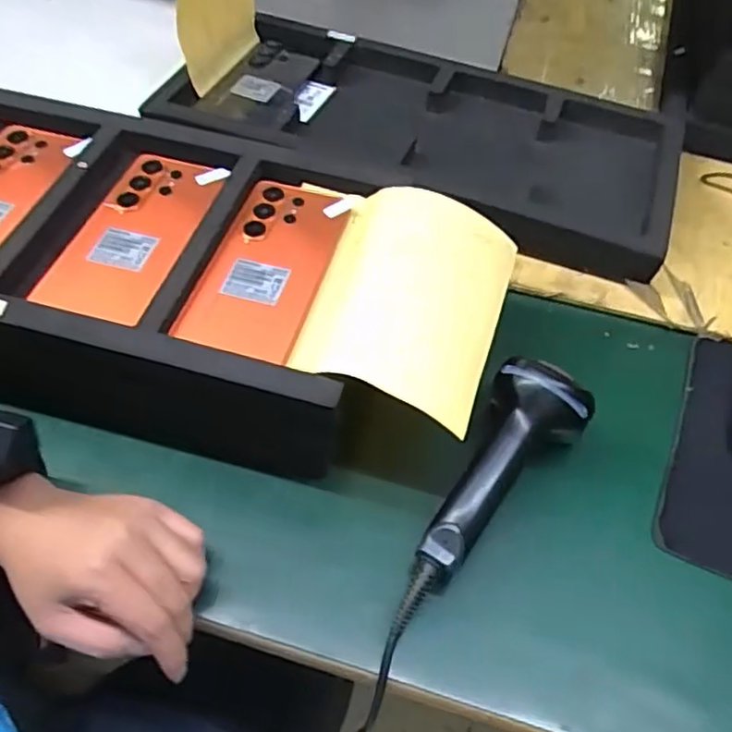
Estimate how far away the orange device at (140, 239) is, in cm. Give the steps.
Edge pixels: (27, 299), (228, 172)
Real span ≈ 17.4 cm
Span in pixels = sqrt((228 - 27)^2 + (299 - 172)^2) = 238 px
Focal length ≈ 660 px
Depth = focal length * real span / span in pixels = 660 * 17.4 / 238 = 48.3 cm
